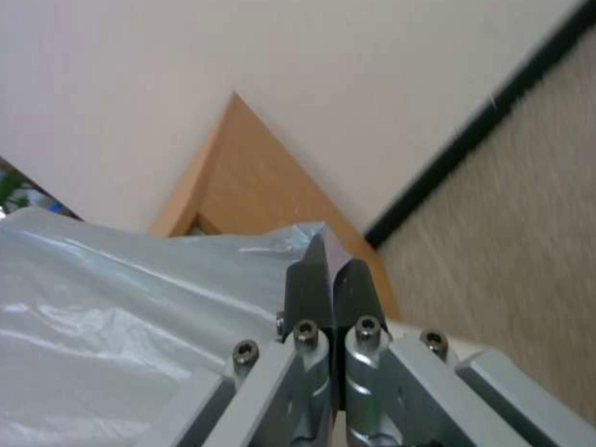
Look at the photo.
- lens-to-table at column 249, row 183 distance: 44 centimeters
- the table at column 249, row 183 → pixel column 111, row 148 length: 40 centimeters
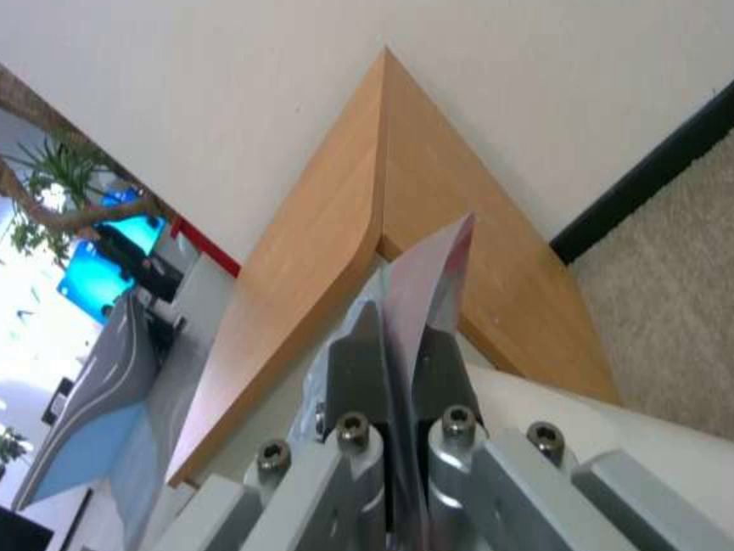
- lens-to-pixel column 612, row 252 distance: 71 centimeters
- pixel column 612, row 252 → pixel column 116, row 66 length: 83 centimeters
